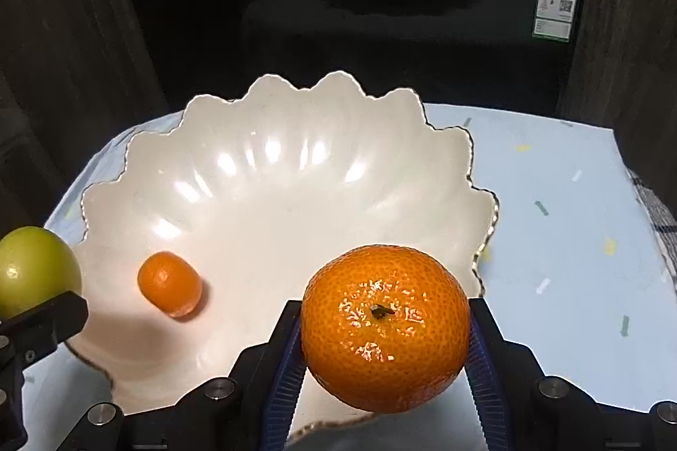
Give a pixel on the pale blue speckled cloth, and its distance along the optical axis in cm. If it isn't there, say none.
(566, 250), 28 centimeters

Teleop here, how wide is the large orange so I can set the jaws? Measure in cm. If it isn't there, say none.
4 centimeters

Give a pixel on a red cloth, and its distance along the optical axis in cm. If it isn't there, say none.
none

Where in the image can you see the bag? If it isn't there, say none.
none

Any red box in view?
Nope

